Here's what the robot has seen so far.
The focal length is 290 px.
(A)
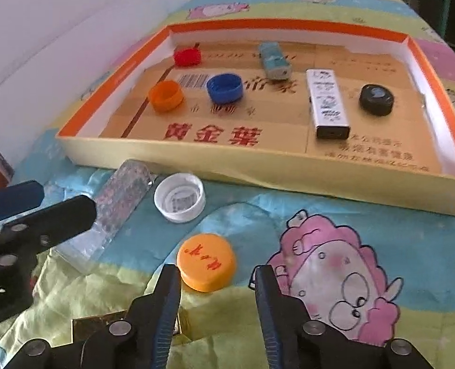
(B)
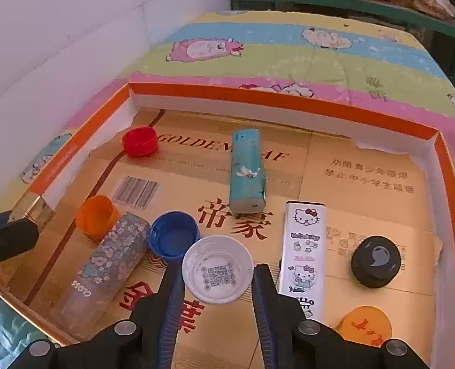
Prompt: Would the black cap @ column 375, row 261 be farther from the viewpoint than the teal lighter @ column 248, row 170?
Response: No

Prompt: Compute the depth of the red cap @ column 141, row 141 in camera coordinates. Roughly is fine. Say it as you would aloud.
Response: Two hundred thirty-three millimetres

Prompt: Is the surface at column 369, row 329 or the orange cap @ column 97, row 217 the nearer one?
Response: The surface at column 369, row 329

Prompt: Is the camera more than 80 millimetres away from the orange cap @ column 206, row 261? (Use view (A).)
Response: Yes

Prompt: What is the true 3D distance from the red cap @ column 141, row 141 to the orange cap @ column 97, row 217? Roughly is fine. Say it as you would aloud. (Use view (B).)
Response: Seventy-nine millimetres

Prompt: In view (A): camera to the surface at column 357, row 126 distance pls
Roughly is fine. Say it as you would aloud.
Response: Two hundred one millimetres

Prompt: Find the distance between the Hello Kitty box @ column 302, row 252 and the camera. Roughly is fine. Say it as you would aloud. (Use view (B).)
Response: One hundred fifty-two millimetres

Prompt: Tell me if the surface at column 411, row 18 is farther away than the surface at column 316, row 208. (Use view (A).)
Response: Yes

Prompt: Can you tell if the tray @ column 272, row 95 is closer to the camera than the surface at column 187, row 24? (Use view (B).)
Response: Yes

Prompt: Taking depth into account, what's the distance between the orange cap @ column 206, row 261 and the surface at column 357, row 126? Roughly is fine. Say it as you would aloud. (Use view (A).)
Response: One hundred fifty millimetres

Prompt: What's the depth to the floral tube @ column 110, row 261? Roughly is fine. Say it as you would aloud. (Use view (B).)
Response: One hundred forty-eight millimetres

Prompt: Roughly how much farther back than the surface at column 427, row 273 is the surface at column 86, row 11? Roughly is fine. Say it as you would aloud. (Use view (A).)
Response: One hundred eighty-five millimetres

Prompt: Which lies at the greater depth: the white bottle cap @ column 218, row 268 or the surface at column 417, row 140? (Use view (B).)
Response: The surface at column 417, row 140

